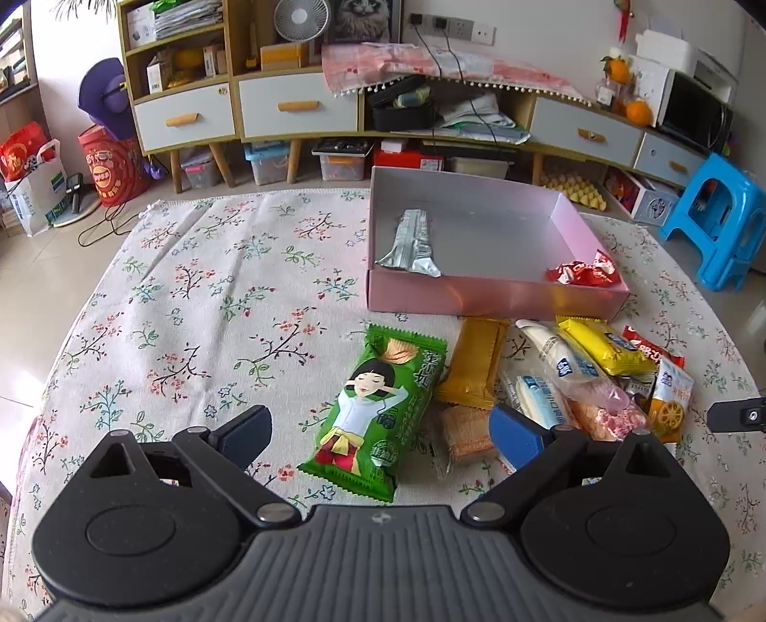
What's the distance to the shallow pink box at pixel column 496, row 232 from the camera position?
~15.6 in
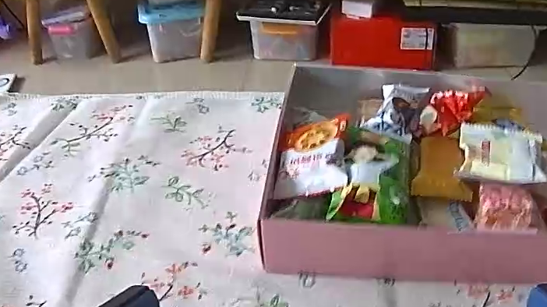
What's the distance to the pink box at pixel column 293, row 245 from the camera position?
~13.6 in
